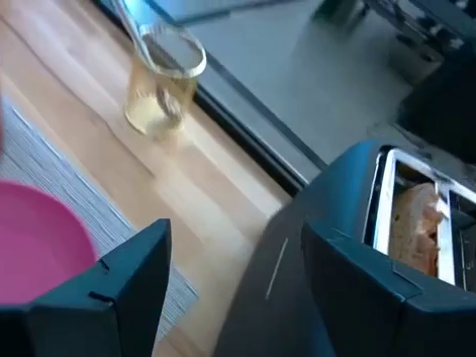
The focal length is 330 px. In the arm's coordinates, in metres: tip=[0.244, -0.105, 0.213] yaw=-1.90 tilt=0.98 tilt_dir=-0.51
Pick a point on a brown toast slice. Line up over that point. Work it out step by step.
Brown toast slice: pixel (416, 225)
Spot straight below the gripper: (159, 341)
Error right in the picture ≈ 0.138 m
Error up in the picture ≈ 0.048 m
Picture right, in the arm's axes = (cos(yaw), sin(yaw)) = (cos(-1.90), sin(-1.90)) = (-0.323, -0.946)
Picture up, in the arm's axes = (-sin(yaw), cos(yaw)) = (0.946, -0.323)
Move = error right * picture right + error up * picture up = 0.138 * (-0.323, -0.946) + 0.048 * (0.946, -0.323) = (0.001, -0.146) m
Target = tip + move = (0.244, -0.105) + (0.001, -0.146) = (0.245, -0.251) m
Distance to move = sqrt(0.001^2 + (-0.146)^2) = 0.146 m
Lined up to begin with (within 0.02 m)? 0.146 >= 0.02, so no
